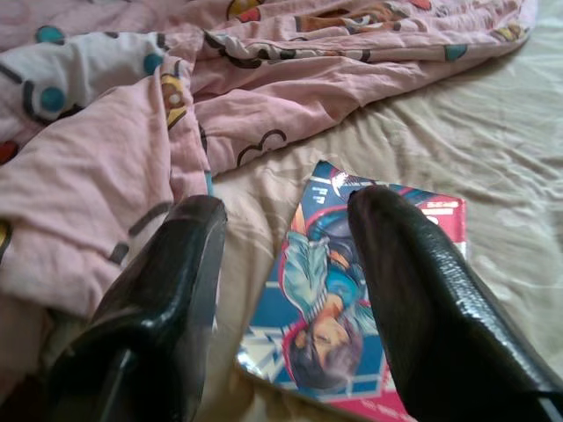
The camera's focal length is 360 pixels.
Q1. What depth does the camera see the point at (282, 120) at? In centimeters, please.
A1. about 38.3cm

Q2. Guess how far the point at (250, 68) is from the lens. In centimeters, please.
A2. about 43.3cm

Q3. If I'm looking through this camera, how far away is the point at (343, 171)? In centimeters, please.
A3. about 36.3cm

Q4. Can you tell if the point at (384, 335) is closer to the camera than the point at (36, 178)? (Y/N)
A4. Y

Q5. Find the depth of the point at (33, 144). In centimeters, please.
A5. about 30.3cm

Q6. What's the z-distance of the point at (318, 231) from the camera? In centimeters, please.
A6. about 31.2cm

